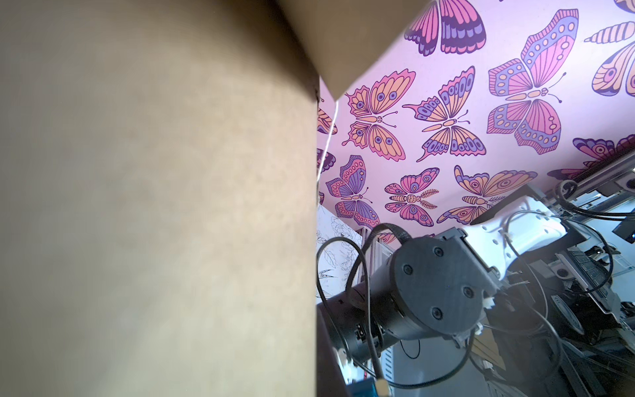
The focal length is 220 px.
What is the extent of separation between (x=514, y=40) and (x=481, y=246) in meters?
0.528

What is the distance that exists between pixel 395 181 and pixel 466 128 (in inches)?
9.16

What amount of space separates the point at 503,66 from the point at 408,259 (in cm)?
62.5

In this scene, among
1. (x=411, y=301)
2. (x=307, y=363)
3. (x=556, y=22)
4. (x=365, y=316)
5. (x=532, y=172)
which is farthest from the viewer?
(x=532, y=172)

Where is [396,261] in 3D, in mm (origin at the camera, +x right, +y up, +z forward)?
(65, -46, 163)

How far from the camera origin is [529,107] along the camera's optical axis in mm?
549

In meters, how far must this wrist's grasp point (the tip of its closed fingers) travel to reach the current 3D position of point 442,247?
0.133

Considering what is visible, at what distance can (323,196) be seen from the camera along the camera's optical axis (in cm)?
84.5

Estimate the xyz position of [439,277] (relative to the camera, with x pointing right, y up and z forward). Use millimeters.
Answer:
(96, -56, 161)

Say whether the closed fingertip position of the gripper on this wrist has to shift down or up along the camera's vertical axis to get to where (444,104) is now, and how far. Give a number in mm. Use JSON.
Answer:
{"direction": "up", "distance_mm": 278}

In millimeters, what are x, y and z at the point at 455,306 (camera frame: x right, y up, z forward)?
(101, -71, 152)

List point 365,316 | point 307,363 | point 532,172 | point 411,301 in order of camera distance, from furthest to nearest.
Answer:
1. point 532,172
2. point 365,316
3. point 411,301
4. point 307,363

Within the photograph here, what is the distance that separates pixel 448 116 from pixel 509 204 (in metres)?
0.376

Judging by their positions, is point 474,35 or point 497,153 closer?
point 474,35

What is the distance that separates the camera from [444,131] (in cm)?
62.9

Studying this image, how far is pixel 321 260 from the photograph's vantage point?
651 millimetres

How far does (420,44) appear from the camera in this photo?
55.3 centimetres

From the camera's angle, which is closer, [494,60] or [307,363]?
[307,363]

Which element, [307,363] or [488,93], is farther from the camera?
[488,93]

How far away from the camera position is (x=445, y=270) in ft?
0.539

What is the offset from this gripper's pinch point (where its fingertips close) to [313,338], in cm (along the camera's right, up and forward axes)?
(0.2, 1.1, -3.0)

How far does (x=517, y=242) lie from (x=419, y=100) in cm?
44.9

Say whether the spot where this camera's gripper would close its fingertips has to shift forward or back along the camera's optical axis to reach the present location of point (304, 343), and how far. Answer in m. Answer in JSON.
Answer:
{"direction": "back", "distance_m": 0.033}

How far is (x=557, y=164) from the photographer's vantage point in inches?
23.15

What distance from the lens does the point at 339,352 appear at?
194mm

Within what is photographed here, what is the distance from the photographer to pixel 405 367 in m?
0.574

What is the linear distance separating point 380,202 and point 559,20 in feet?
1.836
